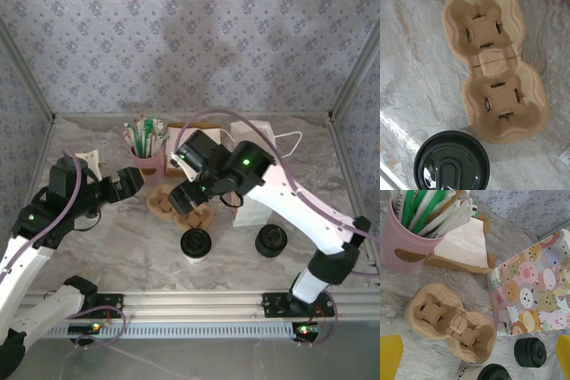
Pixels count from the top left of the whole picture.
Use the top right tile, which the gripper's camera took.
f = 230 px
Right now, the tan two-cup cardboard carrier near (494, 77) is 22 cm from the gripper tips.
